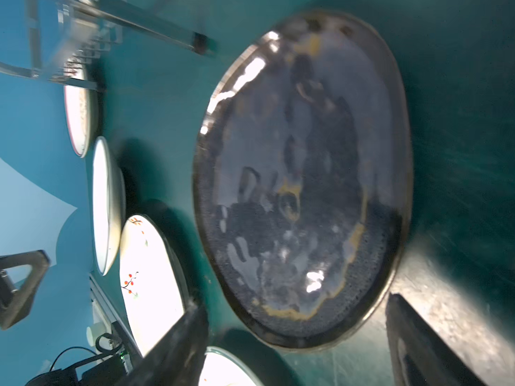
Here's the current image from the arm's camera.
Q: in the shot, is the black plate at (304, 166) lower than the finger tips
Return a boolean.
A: False.
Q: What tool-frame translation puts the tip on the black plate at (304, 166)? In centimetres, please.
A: 1.0 cm right, 2.9 cm up, 6.5 cm forward.
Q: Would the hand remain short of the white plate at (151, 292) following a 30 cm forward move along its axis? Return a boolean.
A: False
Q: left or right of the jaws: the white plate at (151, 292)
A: Left.
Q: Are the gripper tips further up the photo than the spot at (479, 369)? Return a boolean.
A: True.
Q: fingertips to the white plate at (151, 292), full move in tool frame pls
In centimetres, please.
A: 18.7 cm left, 19.1 cm down, 16.1 cm forward.
